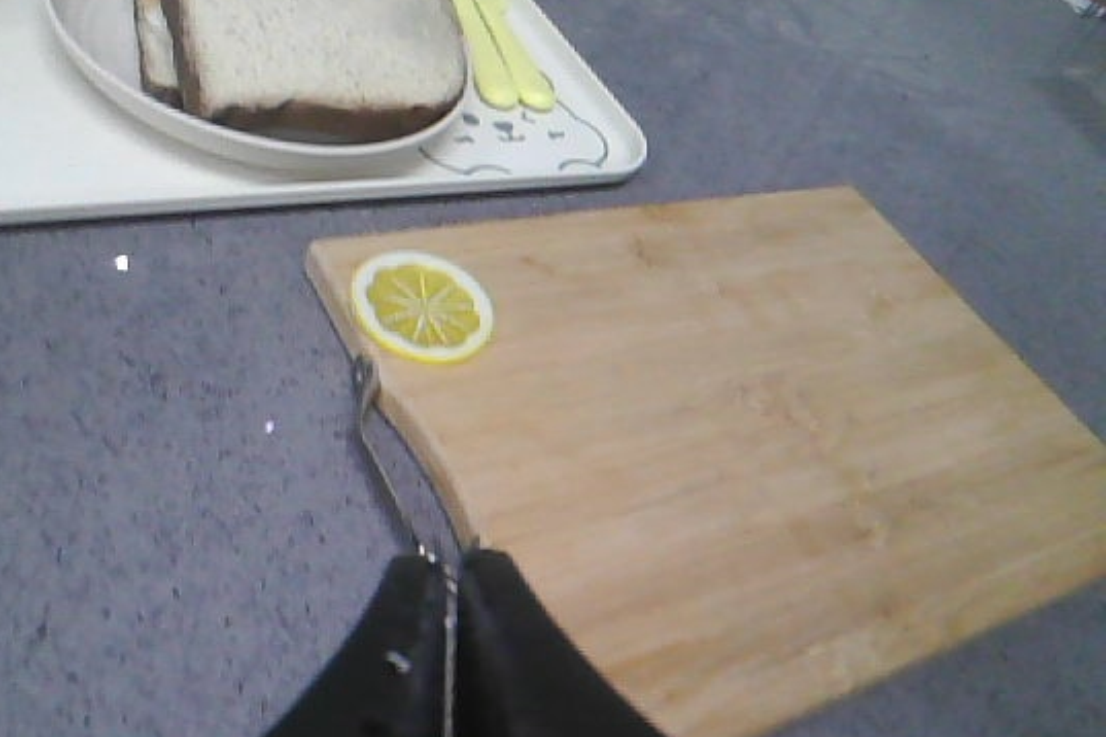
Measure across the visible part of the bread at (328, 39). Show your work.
Physical size ≈ 13.8 cm
Edges: (171, 39), (460, 39)
Size in the image = 460 - 171 = 289 px
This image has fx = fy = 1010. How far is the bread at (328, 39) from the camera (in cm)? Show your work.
Distance from the camera = focal length * physical size / size in the image = 1010 * 13.8 / 289 = 48.2 cm
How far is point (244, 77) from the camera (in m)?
0.418
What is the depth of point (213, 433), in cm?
34.9
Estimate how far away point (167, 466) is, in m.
0.336
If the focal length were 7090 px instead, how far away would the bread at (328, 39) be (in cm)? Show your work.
Distance from the camera = focal length * physical size / size in the image = 7090 * 13.8 / 289 = 338.6 cm
